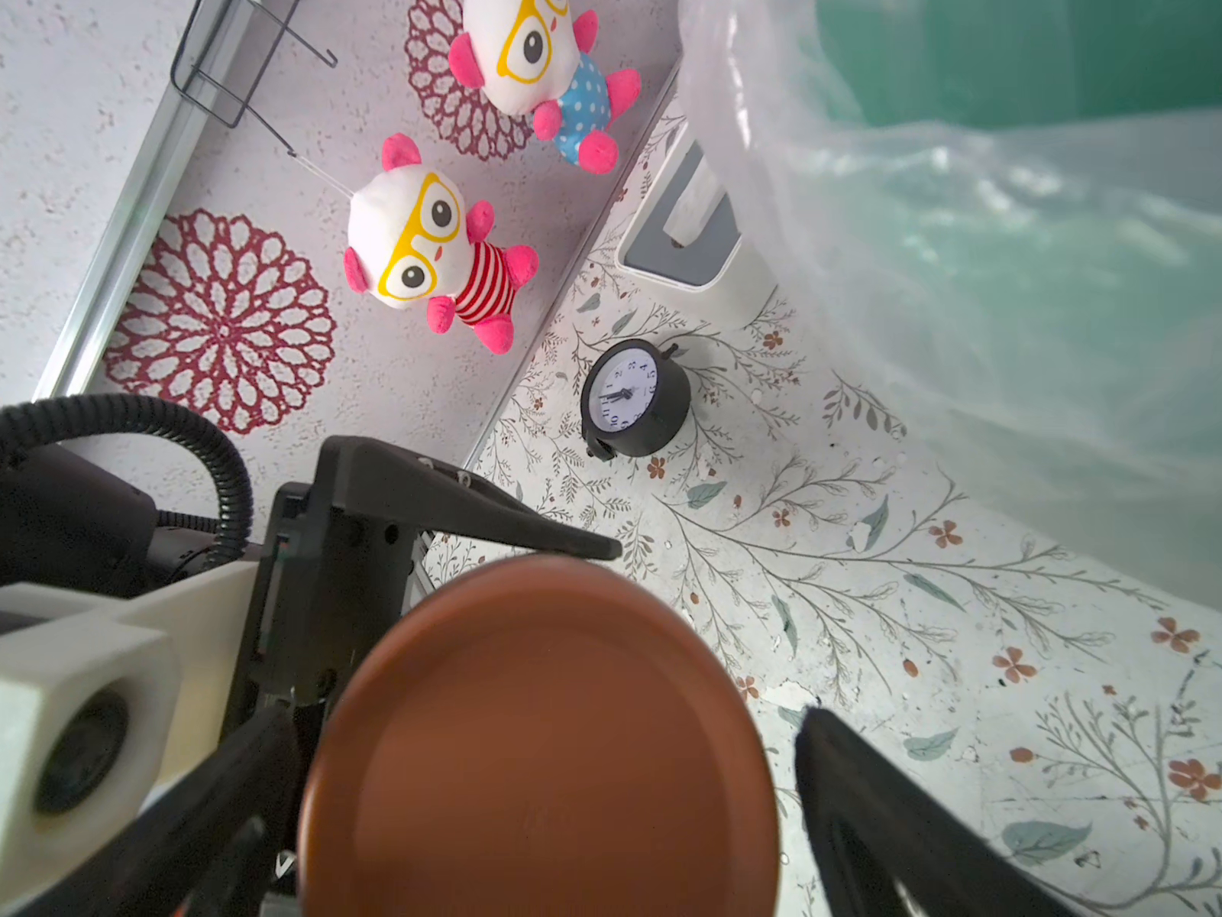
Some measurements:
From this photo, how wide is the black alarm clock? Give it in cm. 9.3
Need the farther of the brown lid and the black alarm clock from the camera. black alarm clock
